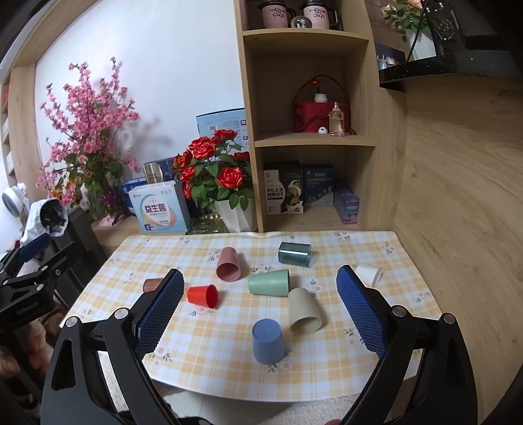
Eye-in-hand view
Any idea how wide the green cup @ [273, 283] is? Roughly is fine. 6 cm
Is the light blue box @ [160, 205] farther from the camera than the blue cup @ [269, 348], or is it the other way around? the light blue box
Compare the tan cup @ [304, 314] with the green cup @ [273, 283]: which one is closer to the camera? the tan cup
